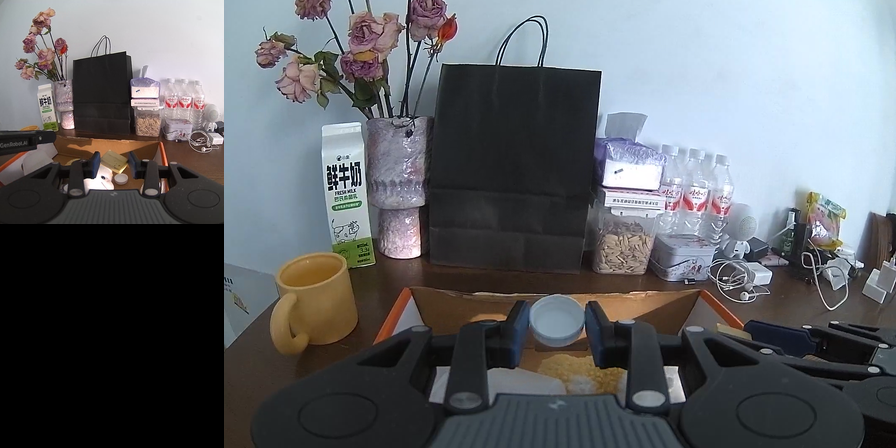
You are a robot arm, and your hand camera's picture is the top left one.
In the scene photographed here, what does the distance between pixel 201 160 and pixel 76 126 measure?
20.83 inches

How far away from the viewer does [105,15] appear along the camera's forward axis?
513mm

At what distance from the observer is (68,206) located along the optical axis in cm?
4.1

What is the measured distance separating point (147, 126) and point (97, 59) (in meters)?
0.332

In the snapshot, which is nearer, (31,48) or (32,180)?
(32,180)

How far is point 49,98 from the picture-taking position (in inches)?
21.72

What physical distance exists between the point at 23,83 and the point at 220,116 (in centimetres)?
129.2

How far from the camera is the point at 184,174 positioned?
2.72 inches

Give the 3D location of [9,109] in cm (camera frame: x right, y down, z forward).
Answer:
(-101.1, -4.9, 96.9)

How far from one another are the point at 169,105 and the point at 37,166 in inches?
19.27

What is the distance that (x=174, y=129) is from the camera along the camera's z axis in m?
0.420

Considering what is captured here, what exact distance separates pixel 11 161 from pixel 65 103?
0.387m

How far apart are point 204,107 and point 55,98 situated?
0.693 metres

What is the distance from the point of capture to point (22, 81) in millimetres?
813

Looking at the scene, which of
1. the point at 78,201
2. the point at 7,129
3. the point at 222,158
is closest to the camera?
the point at 78,201

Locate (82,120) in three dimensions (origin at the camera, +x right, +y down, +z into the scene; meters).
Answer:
(-0.133, 0.039, 0.566)

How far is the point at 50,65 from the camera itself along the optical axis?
1.590 ft

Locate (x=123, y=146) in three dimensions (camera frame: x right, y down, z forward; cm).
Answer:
(2.9, 8.5, 30.9)

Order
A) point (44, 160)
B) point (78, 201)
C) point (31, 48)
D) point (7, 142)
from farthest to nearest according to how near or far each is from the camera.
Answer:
point (31, 48), point (44, 160), point (7, 142), point (78, 201)

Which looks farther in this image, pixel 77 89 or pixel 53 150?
pixel 77 89

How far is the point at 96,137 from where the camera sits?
50.3cm

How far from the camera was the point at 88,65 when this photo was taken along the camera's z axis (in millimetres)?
512

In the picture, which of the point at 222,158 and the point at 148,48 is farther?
the point at 148,48
